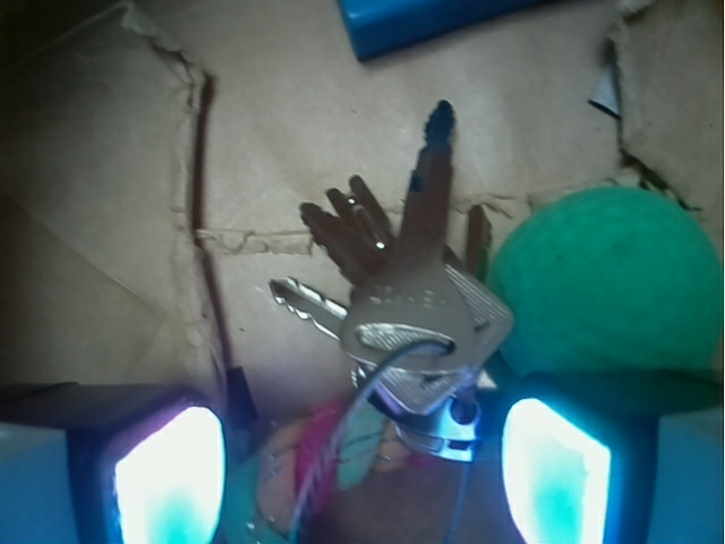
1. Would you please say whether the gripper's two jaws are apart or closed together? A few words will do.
Apart (open)
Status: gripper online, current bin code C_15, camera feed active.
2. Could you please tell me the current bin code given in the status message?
C_15
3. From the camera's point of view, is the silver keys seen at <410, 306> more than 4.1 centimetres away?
yes
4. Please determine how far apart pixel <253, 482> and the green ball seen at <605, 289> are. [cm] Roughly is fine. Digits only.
7
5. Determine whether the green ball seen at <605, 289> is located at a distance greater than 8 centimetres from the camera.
no
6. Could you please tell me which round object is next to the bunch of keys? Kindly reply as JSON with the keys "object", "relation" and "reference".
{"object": "green ball", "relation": "next to", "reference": "bunch of keys"}
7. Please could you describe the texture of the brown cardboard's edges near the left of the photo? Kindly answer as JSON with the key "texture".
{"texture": "rough and torn"}
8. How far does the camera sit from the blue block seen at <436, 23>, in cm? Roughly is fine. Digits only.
8
